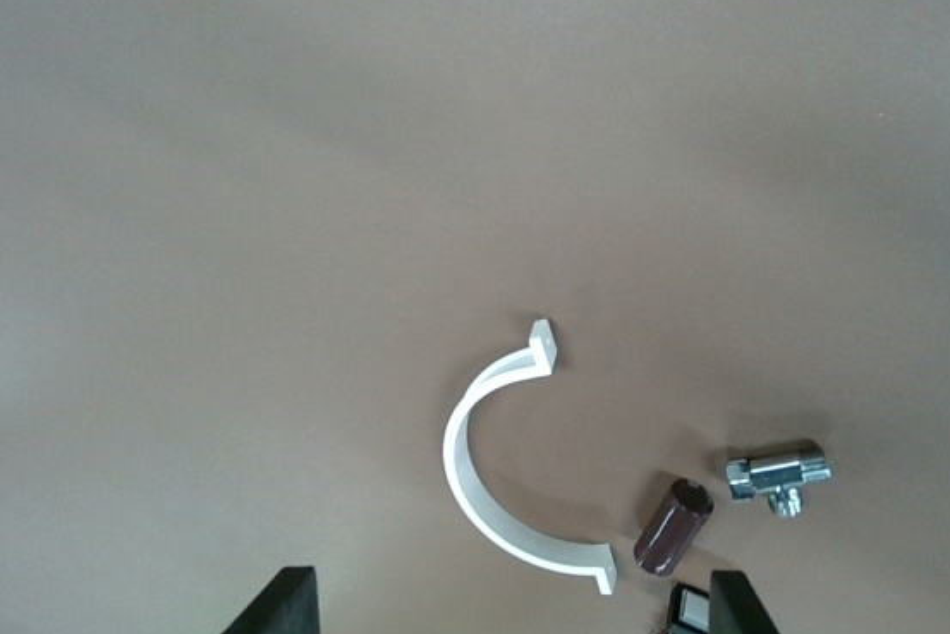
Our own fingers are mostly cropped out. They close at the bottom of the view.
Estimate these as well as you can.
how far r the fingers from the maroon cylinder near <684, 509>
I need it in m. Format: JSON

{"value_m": 0.262}

